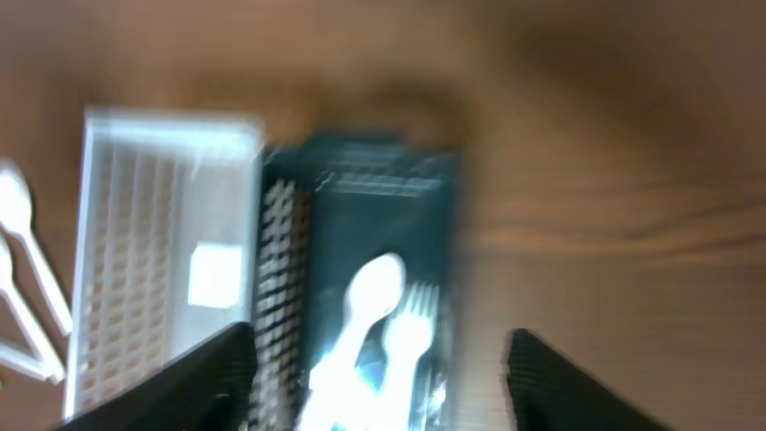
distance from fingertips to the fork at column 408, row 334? 22.3 cm
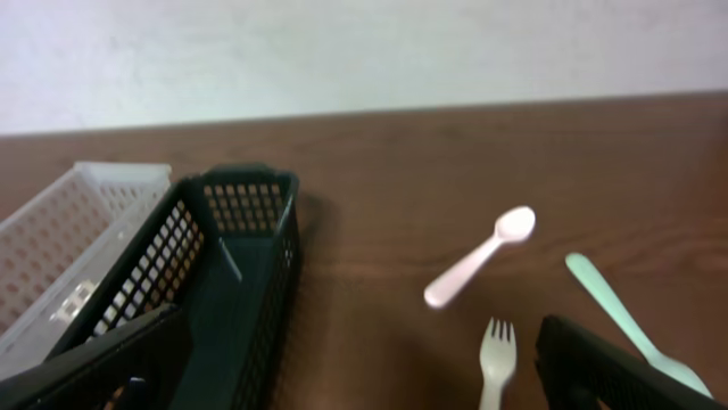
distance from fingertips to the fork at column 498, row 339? 24.6 cm
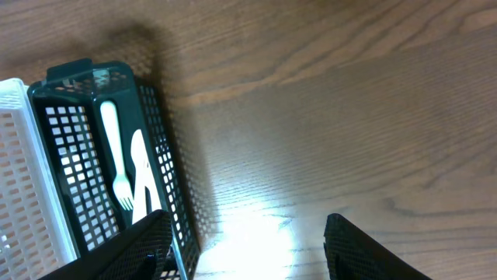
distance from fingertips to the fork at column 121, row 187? 31.4 cm
